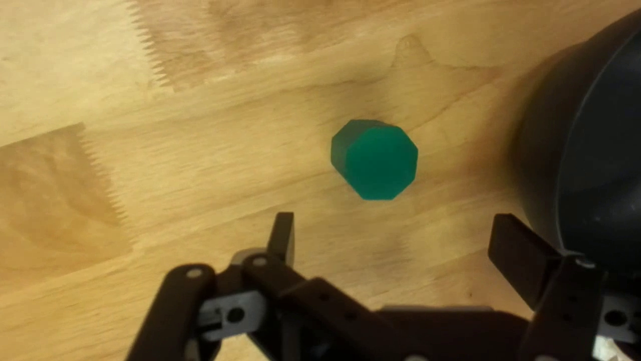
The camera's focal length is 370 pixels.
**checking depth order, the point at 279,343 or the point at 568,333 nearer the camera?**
the point at 568,333

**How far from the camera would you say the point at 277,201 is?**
8.7 inches

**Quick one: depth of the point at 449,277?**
10.0 inches

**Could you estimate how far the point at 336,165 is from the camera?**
8.0 inches

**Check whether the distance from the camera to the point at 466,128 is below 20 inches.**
yes

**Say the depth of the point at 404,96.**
8.5 inches

